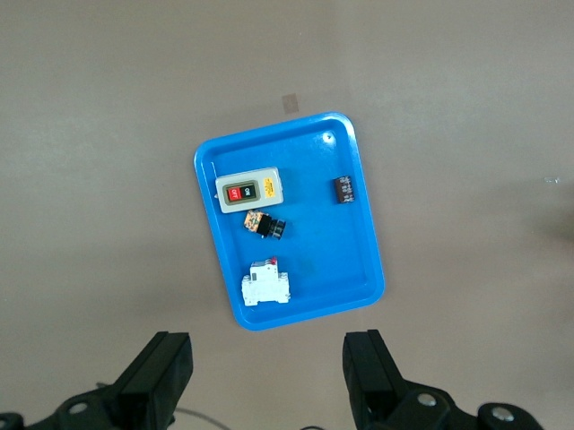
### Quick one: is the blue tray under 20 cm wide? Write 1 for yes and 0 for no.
0

